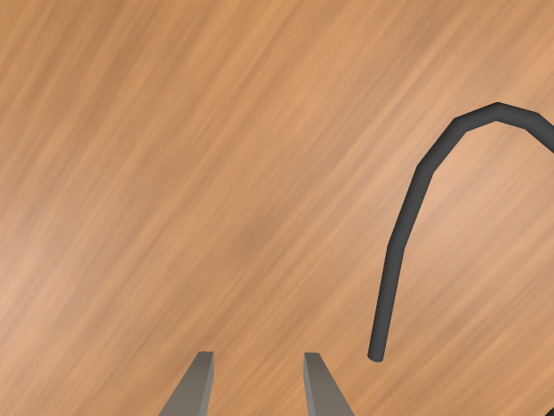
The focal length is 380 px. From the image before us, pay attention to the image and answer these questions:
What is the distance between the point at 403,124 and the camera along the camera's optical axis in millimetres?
123

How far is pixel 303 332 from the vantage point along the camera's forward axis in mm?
142

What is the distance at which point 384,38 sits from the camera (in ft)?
0.38

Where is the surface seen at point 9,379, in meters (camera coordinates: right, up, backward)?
(-0.104, -0.066, -0.146)

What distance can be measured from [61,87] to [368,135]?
0.10m

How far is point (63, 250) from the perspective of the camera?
0.13 metres

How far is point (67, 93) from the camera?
0.12 meters

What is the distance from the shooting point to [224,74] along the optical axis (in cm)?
11.9

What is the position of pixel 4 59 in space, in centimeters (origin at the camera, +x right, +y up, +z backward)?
(-8.5, 4.6, -11.7)

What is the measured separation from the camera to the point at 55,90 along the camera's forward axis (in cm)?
12.0

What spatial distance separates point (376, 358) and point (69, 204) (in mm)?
121

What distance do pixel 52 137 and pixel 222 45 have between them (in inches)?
2.49

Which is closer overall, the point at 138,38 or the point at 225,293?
the point at 138,38

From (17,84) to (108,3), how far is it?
3.9 cm

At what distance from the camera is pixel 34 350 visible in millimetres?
143

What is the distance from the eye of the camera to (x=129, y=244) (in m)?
0.13

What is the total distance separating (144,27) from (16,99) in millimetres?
48

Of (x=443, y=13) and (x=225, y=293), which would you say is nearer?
(x=443, y=13)

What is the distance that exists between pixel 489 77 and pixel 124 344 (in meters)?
0.16

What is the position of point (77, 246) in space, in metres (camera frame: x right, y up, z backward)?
(-0.070, -0.014, -0.133)
